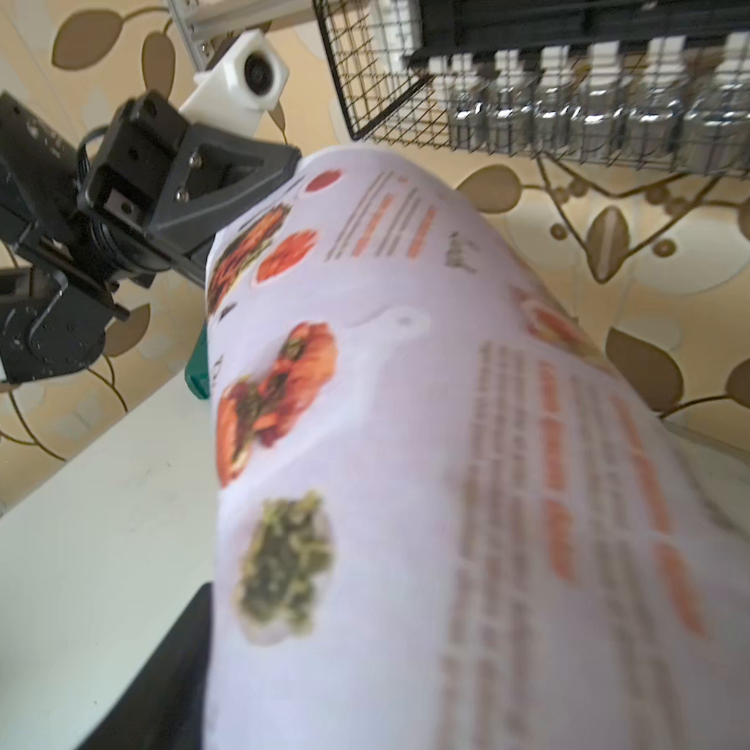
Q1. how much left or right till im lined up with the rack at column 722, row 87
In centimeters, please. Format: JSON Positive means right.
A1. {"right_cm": 15.9}

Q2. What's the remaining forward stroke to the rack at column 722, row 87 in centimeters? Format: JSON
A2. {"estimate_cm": 13.4}

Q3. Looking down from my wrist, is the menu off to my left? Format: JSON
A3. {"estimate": false}

